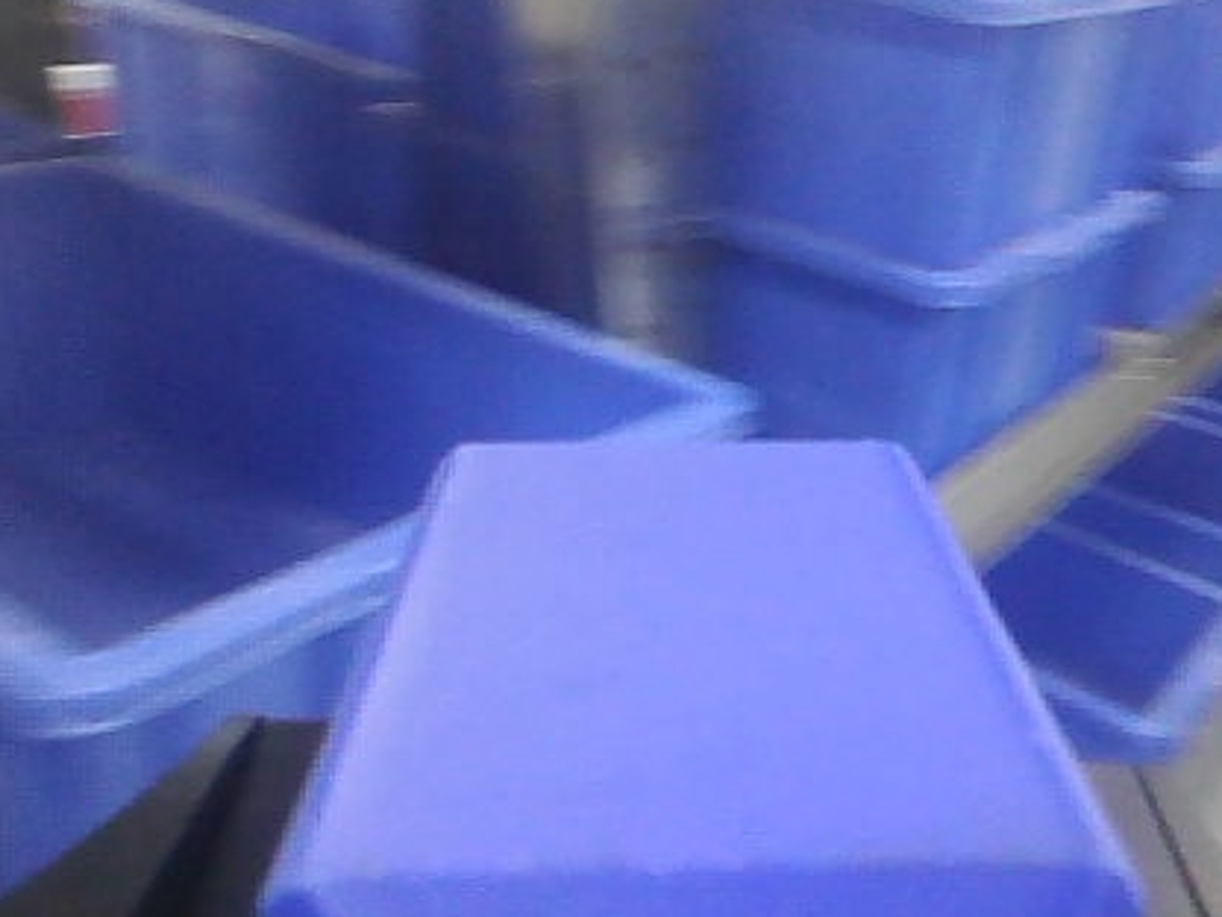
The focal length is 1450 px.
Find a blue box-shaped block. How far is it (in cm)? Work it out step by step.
Pixel: (706, 915)
Opposite edges: (277, 871), (1126, 871)
Apparent size = 1126 - 277 = 849 px
Actual size ≈ 4.3 cm
Depth = focal length × actual size / apparent size = 1450 × 4.3 / 849 = 7.3 cm
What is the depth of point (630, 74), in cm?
82.9
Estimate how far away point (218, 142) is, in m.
0.998
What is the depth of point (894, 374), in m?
0.877
